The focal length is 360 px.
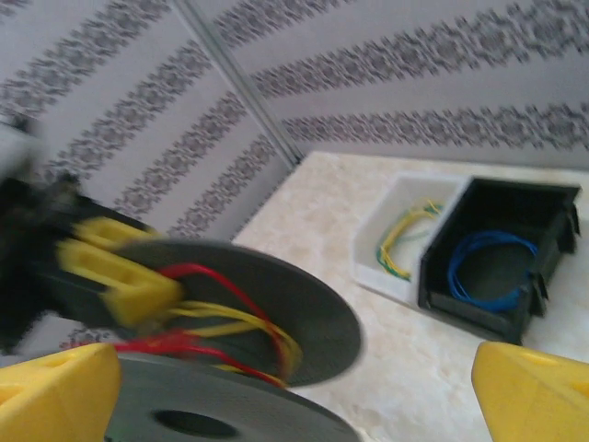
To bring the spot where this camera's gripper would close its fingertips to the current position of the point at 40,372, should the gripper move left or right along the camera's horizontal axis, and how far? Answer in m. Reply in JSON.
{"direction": "left", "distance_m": 0.053}

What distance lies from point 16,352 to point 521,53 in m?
0.56

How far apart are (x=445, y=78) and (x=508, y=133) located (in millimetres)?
121

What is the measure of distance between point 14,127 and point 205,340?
146mm

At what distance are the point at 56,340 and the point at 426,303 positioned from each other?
74.5 centimetres

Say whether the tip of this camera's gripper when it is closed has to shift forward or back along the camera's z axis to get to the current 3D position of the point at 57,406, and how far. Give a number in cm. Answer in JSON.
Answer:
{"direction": "back", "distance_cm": 2.3}

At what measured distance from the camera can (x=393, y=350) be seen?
1.514ft

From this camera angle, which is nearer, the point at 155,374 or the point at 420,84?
the point at 155,374

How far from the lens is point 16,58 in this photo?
2.053ft

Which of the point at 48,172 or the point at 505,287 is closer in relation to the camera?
the point at 505,287

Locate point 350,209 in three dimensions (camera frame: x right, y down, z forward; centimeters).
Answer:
(10.7, -3.0, 69.8)

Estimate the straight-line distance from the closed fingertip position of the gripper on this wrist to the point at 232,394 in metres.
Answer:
0.08

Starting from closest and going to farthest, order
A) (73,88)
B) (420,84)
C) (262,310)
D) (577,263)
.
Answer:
1. (262,310)
2. (577,263)
3. (420,84)
4. (73,88)

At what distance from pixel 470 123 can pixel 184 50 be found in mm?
605

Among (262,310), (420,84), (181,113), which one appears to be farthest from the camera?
(181,113)

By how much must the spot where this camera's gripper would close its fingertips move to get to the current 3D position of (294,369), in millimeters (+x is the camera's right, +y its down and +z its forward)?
(-1, 72, 174)

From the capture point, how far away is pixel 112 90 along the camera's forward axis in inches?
28.42

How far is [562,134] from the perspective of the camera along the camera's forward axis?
0.47 meters

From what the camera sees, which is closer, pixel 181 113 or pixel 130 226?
pixel 130 226

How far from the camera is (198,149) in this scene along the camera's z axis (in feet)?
2.79

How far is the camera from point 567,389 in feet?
0.22

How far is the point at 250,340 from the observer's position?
0.22 meters

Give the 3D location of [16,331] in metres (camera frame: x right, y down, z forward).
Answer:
(-0.155, 0.060, 0.199)

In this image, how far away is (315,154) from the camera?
36.29 inches

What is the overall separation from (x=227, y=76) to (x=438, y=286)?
0.68 meters

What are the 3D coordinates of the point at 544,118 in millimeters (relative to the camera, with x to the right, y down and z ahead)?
(324, -138, 465)

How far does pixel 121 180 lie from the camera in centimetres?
76.5
